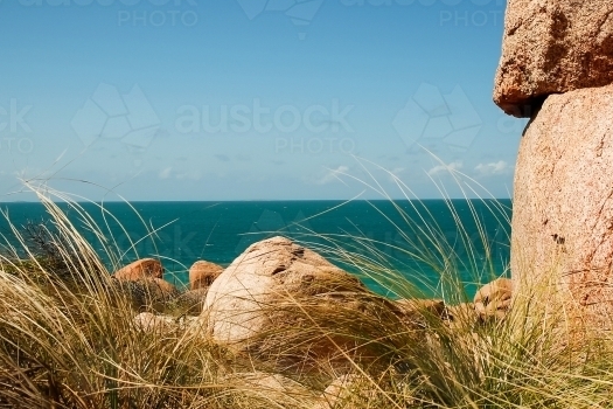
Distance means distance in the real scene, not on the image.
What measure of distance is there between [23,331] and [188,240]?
6.70 ft

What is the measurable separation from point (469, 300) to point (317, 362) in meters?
0.70

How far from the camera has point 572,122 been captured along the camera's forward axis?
364 cm

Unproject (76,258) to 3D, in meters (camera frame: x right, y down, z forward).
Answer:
(-1.00, 0.24, 3.35)

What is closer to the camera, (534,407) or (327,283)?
(534,407)

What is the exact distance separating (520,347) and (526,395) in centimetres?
33

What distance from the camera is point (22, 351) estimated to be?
2.50m

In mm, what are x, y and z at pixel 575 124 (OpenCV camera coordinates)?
(1339, -398, 3609)

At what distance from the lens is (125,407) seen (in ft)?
8.21

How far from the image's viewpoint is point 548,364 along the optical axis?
104 inches

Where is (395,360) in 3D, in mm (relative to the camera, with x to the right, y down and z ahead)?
(336, 586, 2806)

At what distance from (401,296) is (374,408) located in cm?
64

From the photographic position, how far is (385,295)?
319cm

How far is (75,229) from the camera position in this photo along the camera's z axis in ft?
10.6

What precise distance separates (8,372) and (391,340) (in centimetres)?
132

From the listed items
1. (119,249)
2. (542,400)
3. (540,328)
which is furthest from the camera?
(119,249)

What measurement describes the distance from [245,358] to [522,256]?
1.52 meters

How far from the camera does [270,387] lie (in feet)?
9.26

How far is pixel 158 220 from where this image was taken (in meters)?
4.59

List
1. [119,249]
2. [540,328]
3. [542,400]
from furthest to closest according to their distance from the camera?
[119,249] → [540,328] → [542,400]

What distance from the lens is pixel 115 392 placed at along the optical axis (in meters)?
2.55

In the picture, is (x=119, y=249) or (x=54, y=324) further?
(x=119, y=249)

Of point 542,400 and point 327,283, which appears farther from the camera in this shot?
point 327,283
